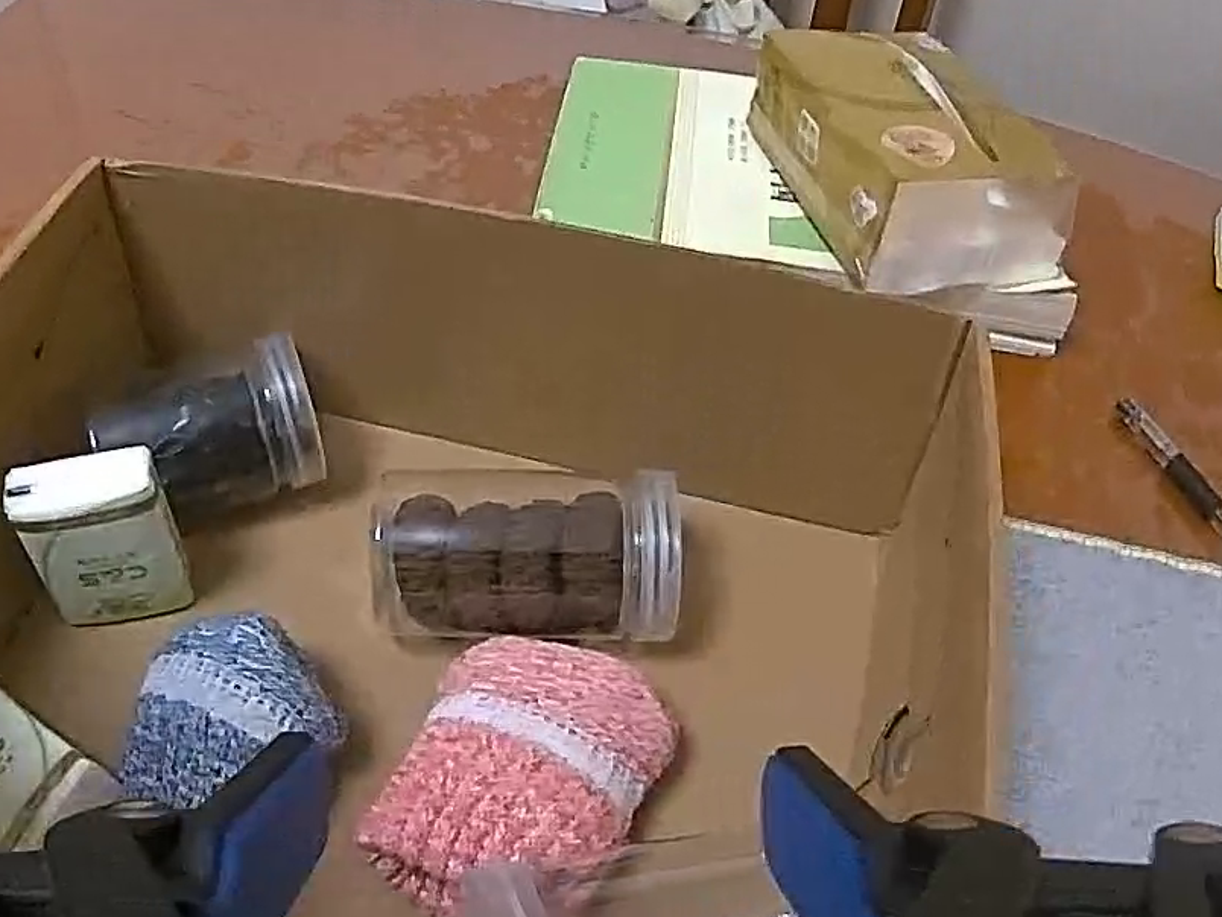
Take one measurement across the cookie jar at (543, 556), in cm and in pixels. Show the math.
True size ≈ 9.1 cm
Edge pixels: (371, 556), (683, 556)
Apparent size = 683 - 371 = 312 px
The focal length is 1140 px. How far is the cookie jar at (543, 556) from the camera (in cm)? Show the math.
Distance = focal length × true size / apparent size = 1140 × 9.1 / 312 = 33.2 cm
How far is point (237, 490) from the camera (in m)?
0.365
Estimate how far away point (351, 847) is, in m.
0.313
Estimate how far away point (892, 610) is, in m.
0.352
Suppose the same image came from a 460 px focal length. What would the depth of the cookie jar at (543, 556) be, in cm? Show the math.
Distance = focal length × true size / apparent size = 460 × 9.1 / 312 = 13.4 cm
